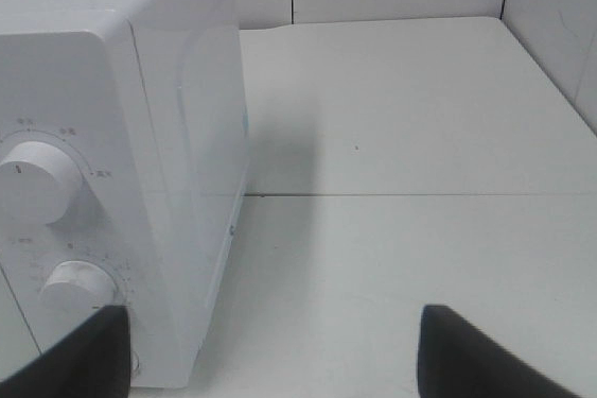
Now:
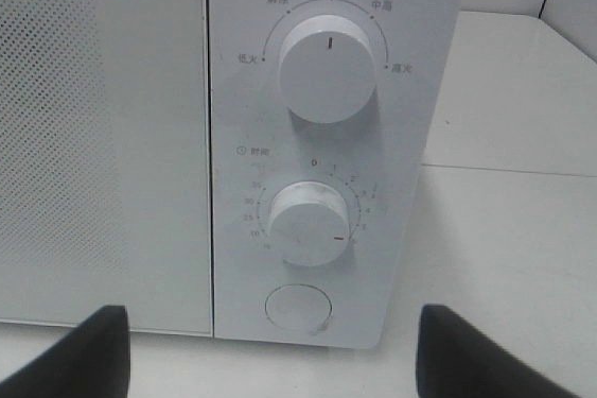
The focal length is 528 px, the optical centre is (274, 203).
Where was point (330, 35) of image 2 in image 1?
[15, 164]
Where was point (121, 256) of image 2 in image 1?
out of view
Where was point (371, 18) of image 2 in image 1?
[64, 141]
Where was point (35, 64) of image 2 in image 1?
out of view
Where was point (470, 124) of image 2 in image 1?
[380, 148]
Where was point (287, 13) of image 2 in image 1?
[1, 142]
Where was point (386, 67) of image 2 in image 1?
[92, 174]
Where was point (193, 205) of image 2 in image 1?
out of view
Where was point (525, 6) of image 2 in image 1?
[484, 7]
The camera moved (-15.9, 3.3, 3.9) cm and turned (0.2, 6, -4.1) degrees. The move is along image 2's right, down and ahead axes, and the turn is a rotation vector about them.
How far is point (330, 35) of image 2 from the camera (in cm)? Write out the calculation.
Same point in image 1: (15, 164)
Lens distortion: small
With the camera's turn undone = (15, 164) rotated by (-0.2, -6, 4.1) degrees = (-54, 142)
Parallax in x = -54 - 330 = -384 px
Pixels from centre = -54 - 274 = -328 px
Depth = (focal length · move right - pixels from centre · move ahead) / parallax = (528 · (-15.9) - (-328) · 3.9) / (-384) = (-8395.2 - (-1279.2)) / (-384) = -7116 / (-384) = 18.5 cm
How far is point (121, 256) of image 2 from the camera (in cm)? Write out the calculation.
Same point in image 1: out of view, so can't triangulate
Depth ≈ 27.6 cm
